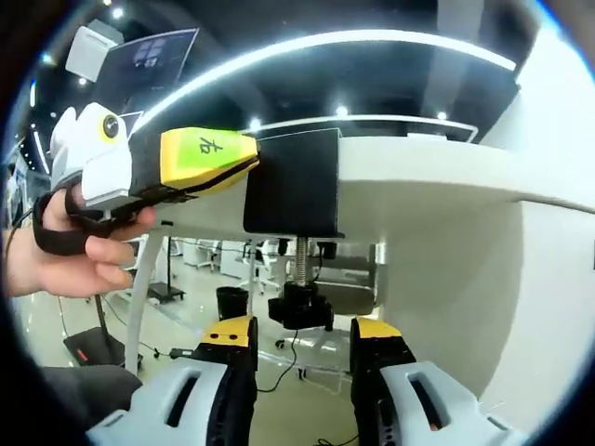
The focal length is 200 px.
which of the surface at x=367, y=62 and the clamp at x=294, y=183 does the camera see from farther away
The more distant is the surface at x=367, y=62.

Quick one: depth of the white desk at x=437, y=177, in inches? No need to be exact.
3 inches or so.

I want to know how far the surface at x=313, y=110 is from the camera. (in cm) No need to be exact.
Maybe 293 centimetres.

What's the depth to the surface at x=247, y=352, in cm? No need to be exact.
Roughly 7 centimetres.

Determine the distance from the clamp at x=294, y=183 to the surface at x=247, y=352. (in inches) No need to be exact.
It comes to 3 inches.

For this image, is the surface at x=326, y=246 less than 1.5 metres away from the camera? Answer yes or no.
Yes

